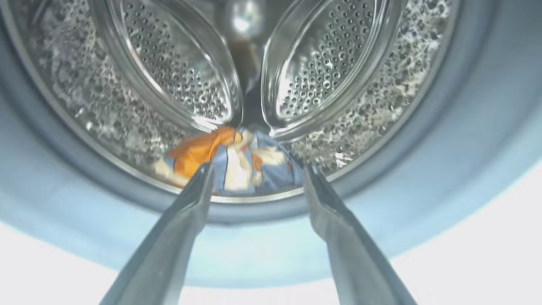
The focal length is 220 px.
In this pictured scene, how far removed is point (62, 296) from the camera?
181 millimetres

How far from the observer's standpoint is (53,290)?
0.176m

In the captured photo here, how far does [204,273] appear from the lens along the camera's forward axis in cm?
20.0

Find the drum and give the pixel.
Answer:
(324,77)

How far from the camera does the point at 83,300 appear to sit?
0.186 metres

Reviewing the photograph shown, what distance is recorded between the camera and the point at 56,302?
7.21 inches

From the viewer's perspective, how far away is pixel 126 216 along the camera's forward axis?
0.199 m

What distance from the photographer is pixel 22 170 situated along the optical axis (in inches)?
5.85

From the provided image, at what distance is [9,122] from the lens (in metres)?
0.148

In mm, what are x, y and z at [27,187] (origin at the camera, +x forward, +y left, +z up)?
(148, 173, -25)
